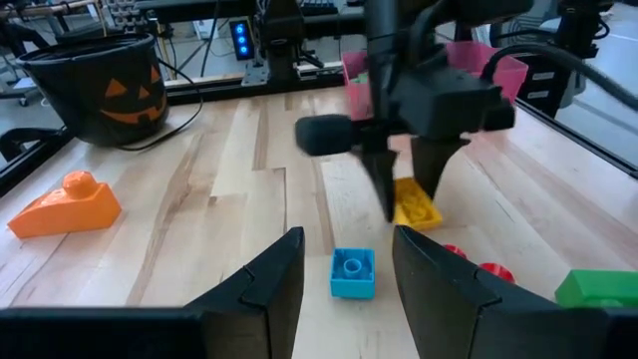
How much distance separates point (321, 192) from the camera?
356 mm

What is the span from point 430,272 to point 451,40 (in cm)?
67.6

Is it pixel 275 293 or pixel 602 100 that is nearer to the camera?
pixel 275 293

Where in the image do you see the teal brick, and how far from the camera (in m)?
(351, 273), 0.233 m

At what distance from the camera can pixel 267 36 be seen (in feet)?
1.849

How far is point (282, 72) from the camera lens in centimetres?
62.3

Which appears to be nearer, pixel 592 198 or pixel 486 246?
pixel 486 246

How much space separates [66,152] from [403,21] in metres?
0.520

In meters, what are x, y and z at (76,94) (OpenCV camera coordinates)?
(-0.325, -0.117, 0.423)

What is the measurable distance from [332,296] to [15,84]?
4.517 metres

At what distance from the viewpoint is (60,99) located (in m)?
0.431

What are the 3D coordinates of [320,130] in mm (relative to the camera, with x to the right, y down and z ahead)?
(-1, -39, 240)

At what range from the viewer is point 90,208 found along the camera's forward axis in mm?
321

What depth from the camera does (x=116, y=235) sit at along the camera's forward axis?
0.323 meters

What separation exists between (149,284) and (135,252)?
4.8cm

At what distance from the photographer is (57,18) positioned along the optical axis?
3.849 m

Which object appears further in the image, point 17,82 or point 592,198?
point 17,82

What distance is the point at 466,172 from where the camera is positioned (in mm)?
367
